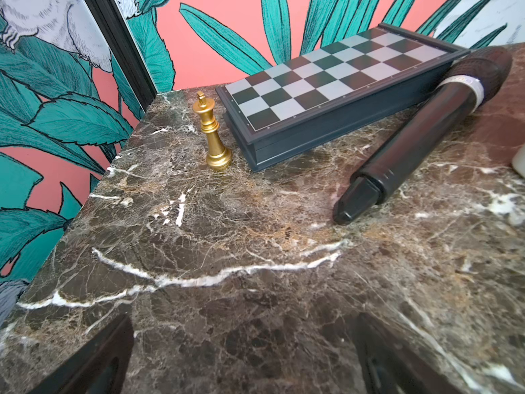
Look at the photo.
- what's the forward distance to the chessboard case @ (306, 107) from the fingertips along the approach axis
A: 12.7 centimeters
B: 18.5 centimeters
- B
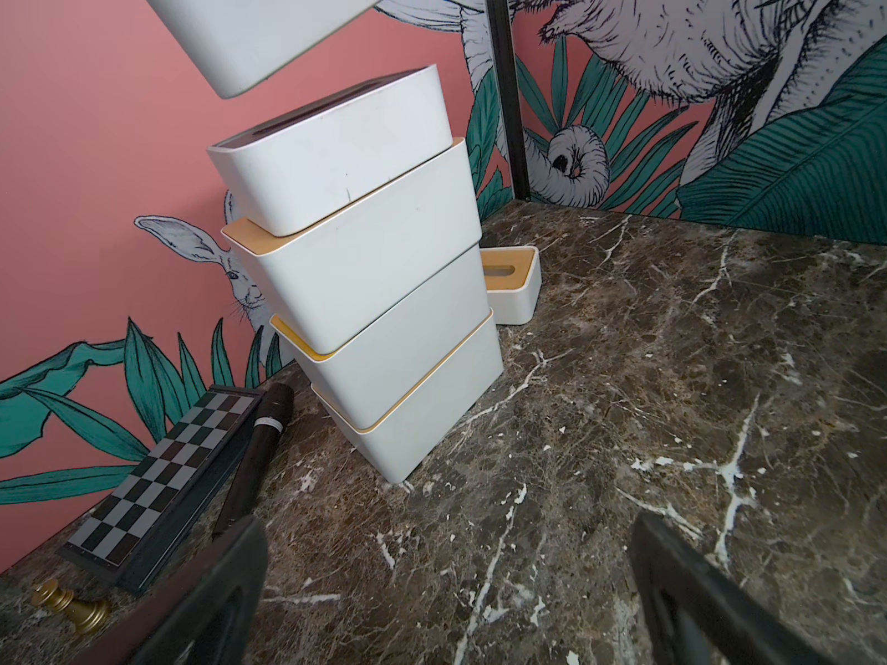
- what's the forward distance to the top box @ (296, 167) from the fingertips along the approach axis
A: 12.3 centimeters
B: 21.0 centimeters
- B
